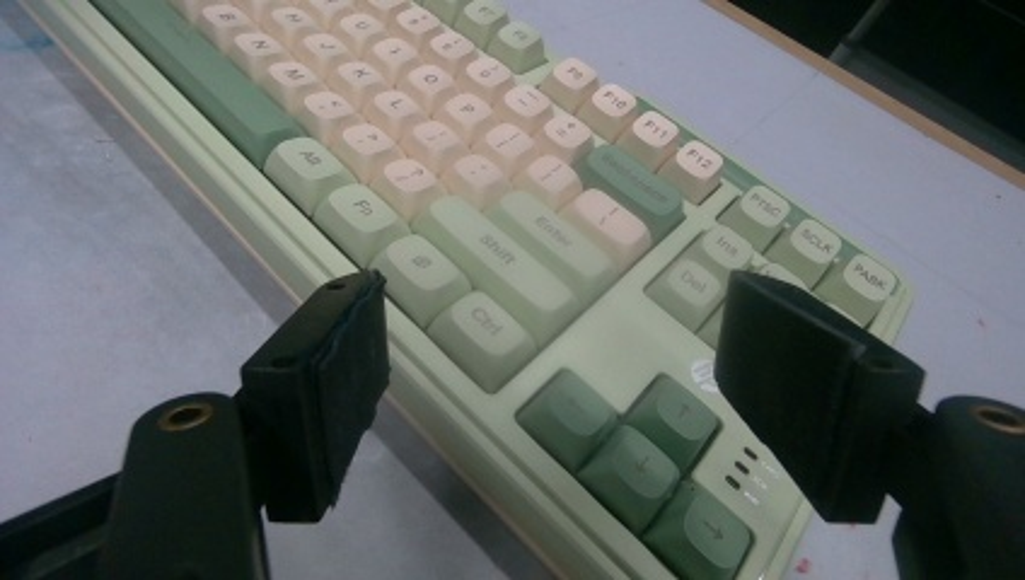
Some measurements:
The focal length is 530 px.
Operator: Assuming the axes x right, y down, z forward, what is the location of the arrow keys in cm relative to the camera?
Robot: 2.8, 3.4, 11.9
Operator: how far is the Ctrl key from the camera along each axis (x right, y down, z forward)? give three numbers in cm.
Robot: -0.6, 1.0, 12.7
